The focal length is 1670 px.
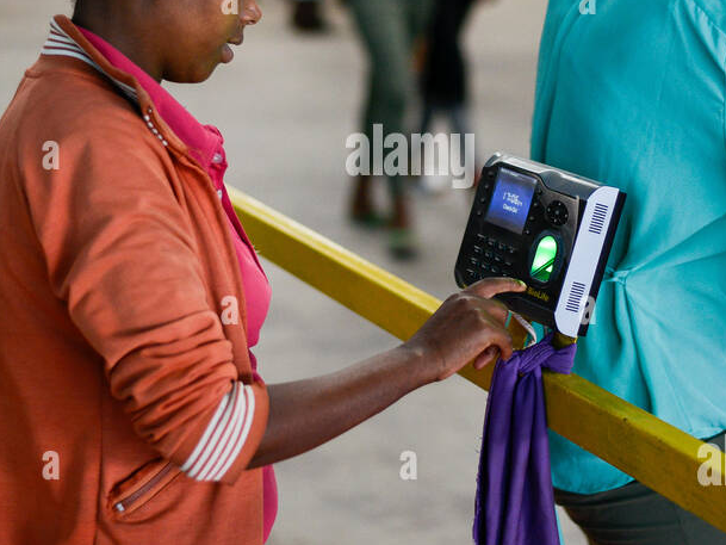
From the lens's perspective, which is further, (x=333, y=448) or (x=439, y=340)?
(x=333, y=448)

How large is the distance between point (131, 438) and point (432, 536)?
8.09 ft

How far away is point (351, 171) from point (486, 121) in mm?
1496

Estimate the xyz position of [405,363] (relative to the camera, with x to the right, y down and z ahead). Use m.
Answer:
(0.05, 0.10, 1.76)

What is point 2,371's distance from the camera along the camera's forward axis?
5.65 feet

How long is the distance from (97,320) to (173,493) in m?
0.26

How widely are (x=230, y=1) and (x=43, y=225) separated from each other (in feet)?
1.06

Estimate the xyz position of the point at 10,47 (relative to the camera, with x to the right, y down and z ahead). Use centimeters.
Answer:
(-225, -144, 1066)

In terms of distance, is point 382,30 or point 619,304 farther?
point 382,30

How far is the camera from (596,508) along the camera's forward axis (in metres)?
2.14

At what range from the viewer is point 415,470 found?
4.42 m

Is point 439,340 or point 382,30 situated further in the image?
point 382,30

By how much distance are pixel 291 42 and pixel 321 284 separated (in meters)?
8.75

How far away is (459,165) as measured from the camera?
728 cm

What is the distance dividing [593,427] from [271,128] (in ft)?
21.7

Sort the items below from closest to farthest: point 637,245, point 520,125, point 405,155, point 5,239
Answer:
1. point 5,239
2. point 637,245
3. point 405,155
4. point 520,125

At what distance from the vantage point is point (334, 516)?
13.8 feet

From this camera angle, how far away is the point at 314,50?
10.8 metres

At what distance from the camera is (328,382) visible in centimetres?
171

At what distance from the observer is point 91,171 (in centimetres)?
159

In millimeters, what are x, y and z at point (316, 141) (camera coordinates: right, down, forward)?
(-226, -639, 8109)

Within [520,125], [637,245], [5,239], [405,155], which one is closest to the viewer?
[5,239]

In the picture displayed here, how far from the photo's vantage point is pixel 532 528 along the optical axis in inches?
79.1
